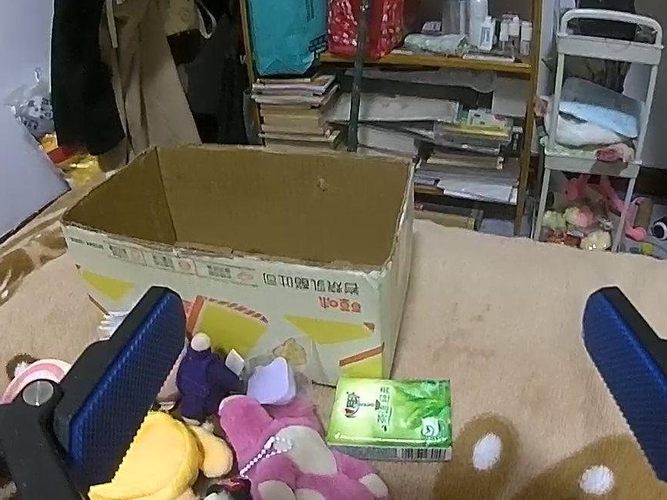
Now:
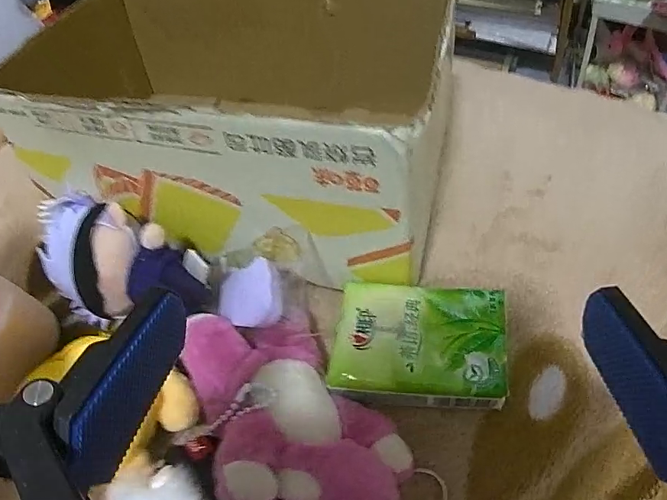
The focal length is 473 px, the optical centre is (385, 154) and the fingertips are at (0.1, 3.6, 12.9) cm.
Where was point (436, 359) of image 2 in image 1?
[401, 423]
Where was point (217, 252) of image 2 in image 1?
[241, 358]
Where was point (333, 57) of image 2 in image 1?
[323, 222]
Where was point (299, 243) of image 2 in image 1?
[306, 349]
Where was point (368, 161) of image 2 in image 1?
[354, 292]
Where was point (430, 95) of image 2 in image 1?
[392, 252]
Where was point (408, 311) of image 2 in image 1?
[382, 393]
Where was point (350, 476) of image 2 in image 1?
[345, 494]
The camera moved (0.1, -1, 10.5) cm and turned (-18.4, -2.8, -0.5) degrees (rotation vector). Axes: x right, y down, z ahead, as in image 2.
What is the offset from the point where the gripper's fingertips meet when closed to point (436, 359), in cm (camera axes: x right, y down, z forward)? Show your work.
In image 1: (401, 423)
Lens distortion: too large to triangulate
Depth: about 17.8 cm
Right of the camera: about 2.1 cm
Down from the camera: about 8.3 cm
From the fingertips = (right, down, depth) - fingertips = (2.1, 8.3, 17.8) - (0.1, 3.6, 12.9) = (2.0, 4.7, 4.9) cm
Between the fingers? no
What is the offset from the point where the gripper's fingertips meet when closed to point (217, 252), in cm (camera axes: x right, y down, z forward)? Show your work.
In image 1: (241, 358)
Lens distortion: too large to triangulate
Depth: about 23.5 cm
Right of the camera: about -8.9 cm
Down from the camera: about 5.2 cm
From the fingertips = (right, down, depth) - fingertips = (-8.9, 5.2, 23.5) - (0.1, 3.6, 12.9) = (-9.0, 1.6, 10.6) cm
Between the fingers? no
